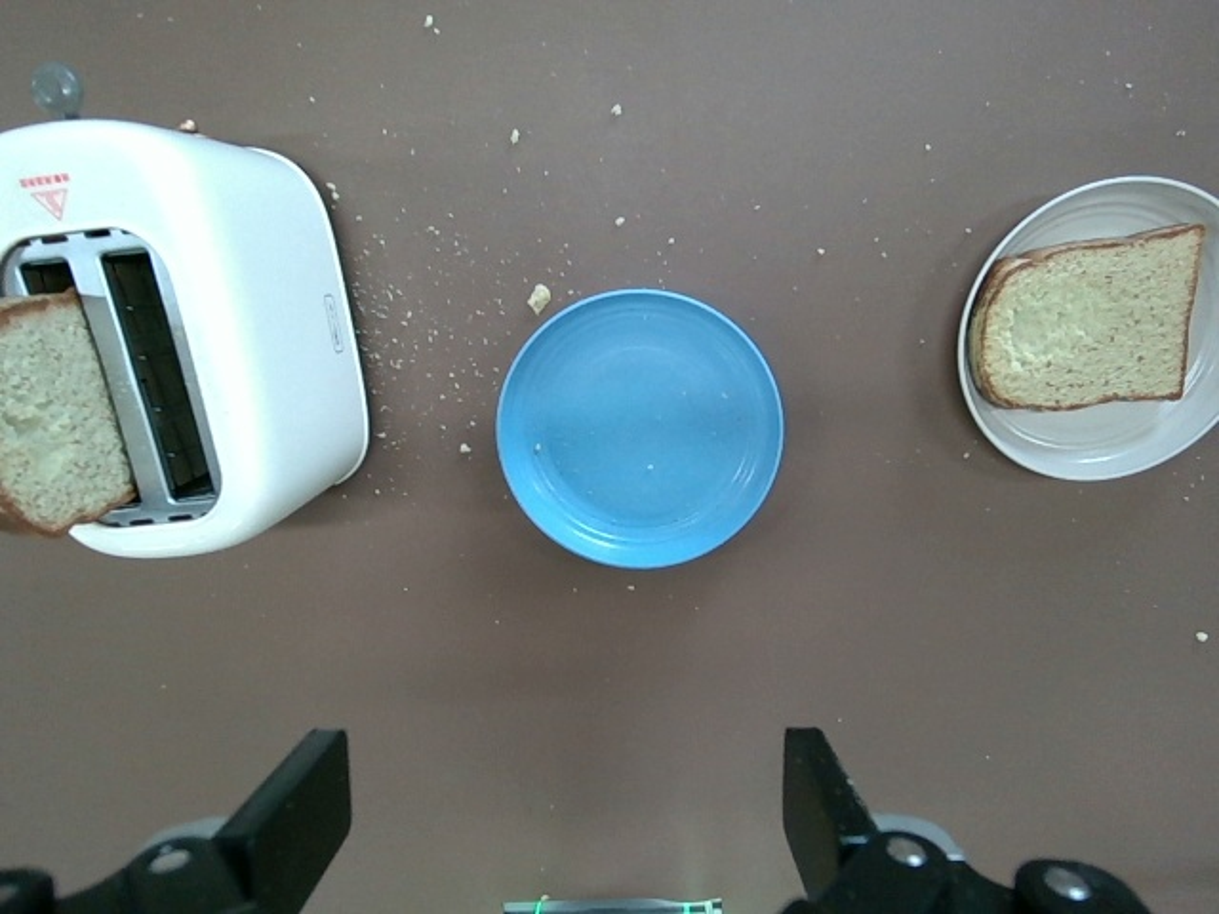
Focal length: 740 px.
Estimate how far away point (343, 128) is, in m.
0.485
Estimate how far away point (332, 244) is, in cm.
49.0
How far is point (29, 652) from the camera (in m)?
0.604
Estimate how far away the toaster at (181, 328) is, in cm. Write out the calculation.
Real size ≈ 21.1 cm
Edges: (138, 124), (228, 544)
Apparent size = √((228 − 138)² + (544 − 124)²) = 430 px
Distance from the camera = focal length × real size ÷ apparent size = 740 × 21.1 ÷ 430 = 36.3 cm
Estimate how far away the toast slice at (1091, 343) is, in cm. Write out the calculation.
Real size ≈ 10.8 cm
Edges: (1082, 242), (1097, 403)
Apparent size = √((1097 − 1082)² + (403 − 242)²) = 162 px
Distance from the camera = focal length × real size ÷ apparent size = 740 × 10.8 ÷ 162 = 49.3 cm
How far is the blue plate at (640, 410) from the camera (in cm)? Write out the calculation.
Real size ≈ 19.7 cm
Edges: (498, 428), (781, 428)
Apparent size = 781 − 498 = 283 px
Distance from the camera = focal length × real size ÷ apparent size = 740 × 19.7 ÷ 283 = 51.5 cm
